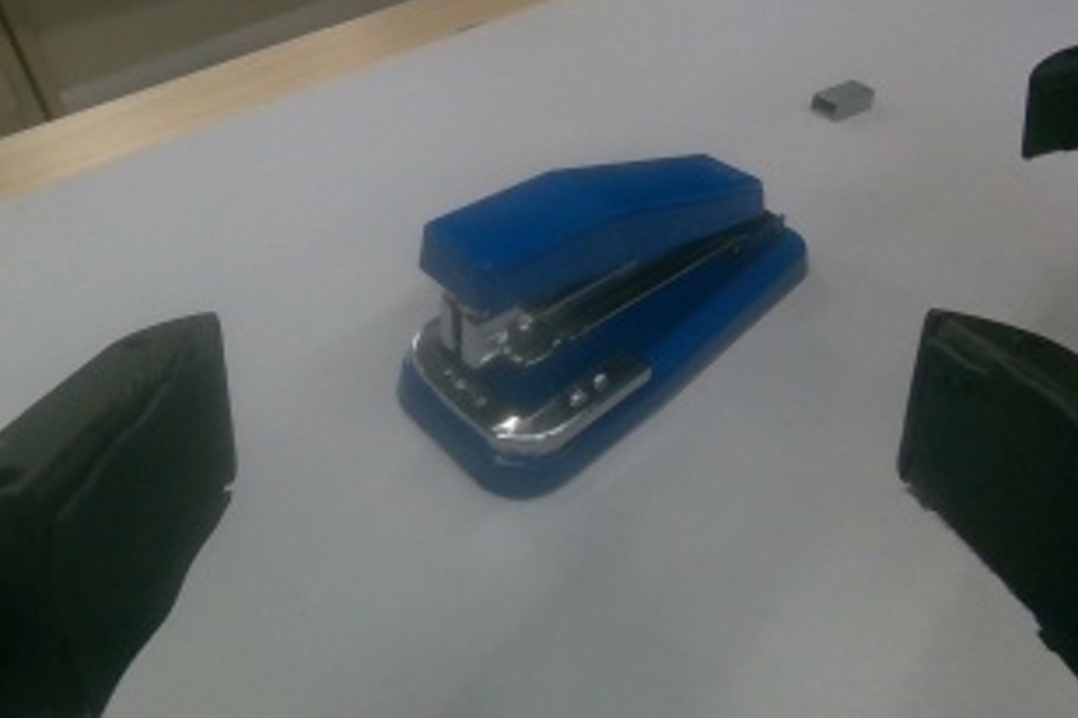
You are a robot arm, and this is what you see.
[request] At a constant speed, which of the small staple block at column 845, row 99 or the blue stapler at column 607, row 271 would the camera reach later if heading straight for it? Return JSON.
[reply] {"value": "the small staple block"}
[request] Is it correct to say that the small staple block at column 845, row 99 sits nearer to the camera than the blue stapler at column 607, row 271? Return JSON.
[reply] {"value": "no"}
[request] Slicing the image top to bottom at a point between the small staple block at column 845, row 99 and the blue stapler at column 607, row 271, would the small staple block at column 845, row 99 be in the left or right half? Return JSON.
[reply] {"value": "right"}
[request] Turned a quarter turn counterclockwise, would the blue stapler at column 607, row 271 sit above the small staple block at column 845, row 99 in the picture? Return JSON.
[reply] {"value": "no"}
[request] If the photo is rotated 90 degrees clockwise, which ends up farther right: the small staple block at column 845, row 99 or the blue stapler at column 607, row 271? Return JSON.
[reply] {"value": "the small staple block"}
